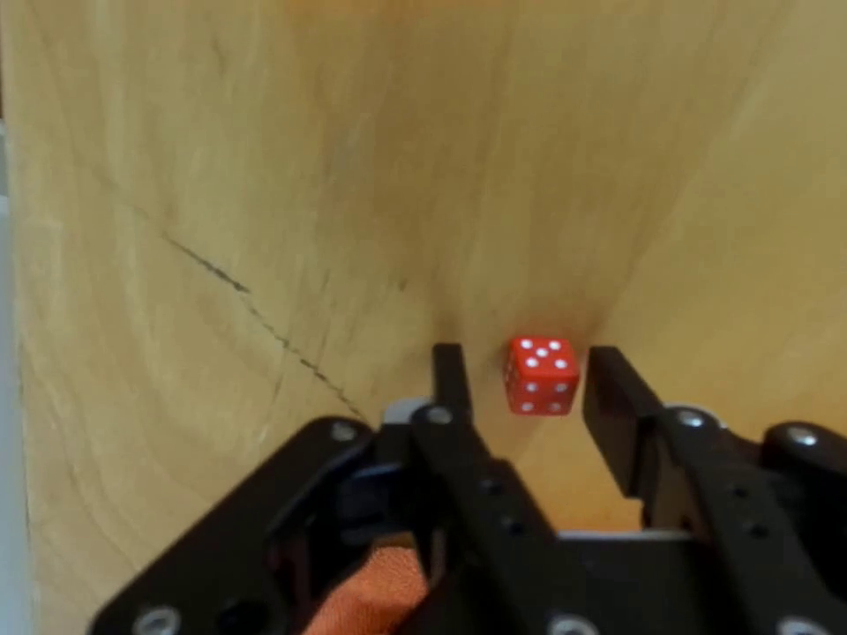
Looking through the camera, the red die is about 6.4 inches away.
The real width of the red die is roughly 0.8 inches.
